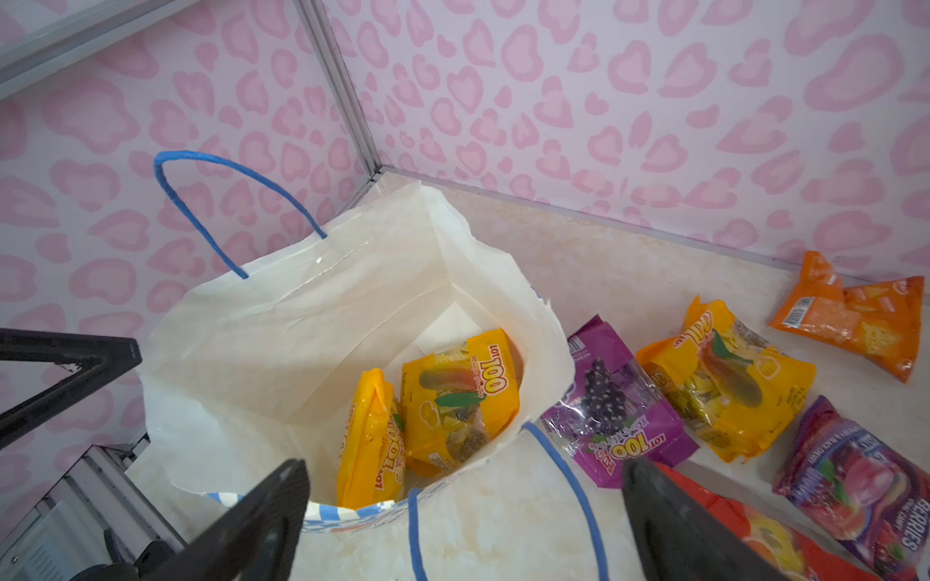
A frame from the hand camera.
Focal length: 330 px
Q1. Someone directly behind the camera, looking where it looks, wants to face the yellow mango packet at pixel (731, 384). Should they turn right or left?
[A] left [B] right
A1. [B] right

Q2. If y grows downward from the top of the photo, does the red snack packet at pixel (792, 553) have a smaller y than the yellow mango packet at pixel (731, 384)?
[A] no [B] yes
A2. [A] no

